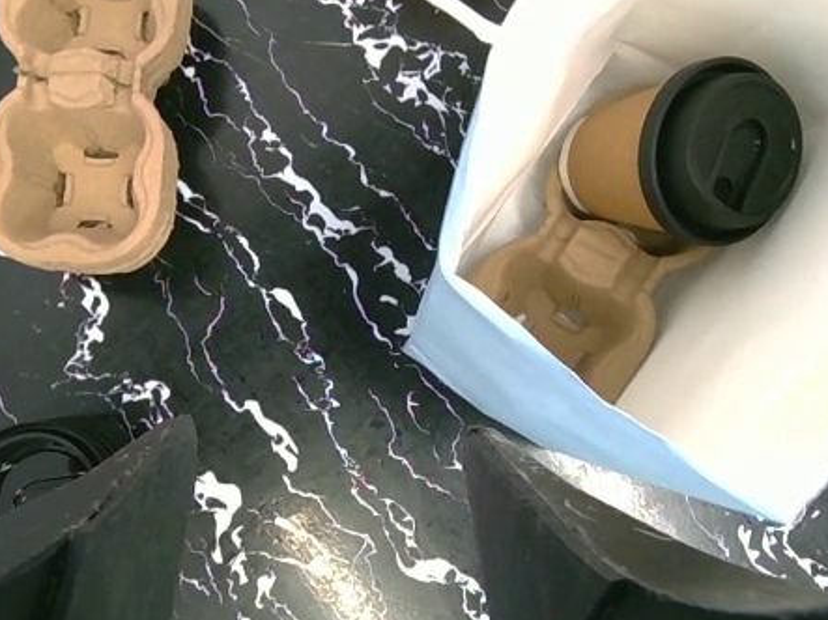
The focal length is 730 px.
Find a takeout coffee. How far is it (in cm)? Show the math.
Location: (690, 157)
Edge pixels: (655, 89), (719, 244)
Size in pixels = sqrt((719 - 655)^2 + (244 - 89)^2) = 168 px
Physical size ≈ 8.1 cm
Distance = focal length * physical size / size in pixels = 730 * 8.1 / 168 = 35.2 cm
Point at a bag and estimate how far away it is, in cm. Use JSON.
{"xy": [791, 335], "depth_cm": 26.7}
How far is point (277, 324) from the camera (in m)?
0.465
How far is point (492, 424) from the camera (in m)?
0.453
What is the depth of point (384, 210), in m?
0.466
